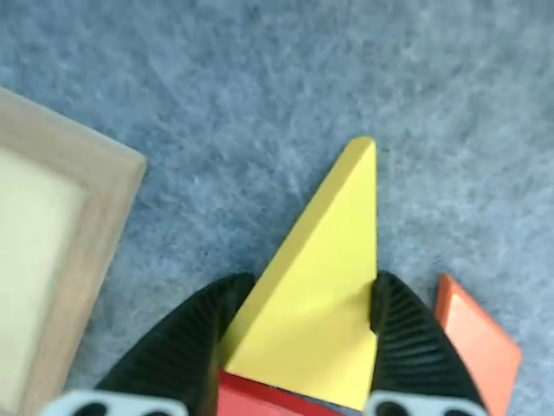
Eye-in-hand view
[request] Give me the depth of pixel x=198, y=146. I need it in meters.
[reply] 0.104
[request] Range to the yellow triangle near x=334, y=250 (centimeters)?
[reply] 10.2
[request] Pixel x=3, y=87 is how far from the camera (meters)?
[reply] 0.095
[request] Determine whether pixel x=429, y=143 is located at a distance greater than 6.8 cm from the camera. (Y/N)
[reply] Y.
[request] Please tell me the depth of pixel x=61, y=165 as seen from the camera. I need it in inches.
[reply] 3.8
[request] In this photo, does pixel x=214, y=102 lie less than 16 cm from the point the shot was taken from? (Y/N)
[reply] Y.
